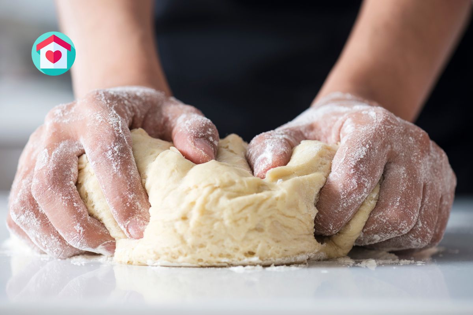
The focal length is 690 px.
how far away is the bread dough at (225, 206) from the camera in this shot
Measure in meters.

About 0.411 m.

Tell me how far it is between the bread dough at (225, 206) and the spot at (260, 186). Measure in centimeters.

About 3.0 cm.

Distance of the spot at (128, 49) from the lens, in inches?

About 23.9 in.

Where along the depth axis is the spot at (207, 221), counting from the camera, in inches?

About 16.2 in.

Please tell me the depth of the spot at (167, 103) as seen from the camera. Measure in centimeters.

About 51.9 cm.

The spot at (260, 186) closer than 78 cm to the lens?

Yes.

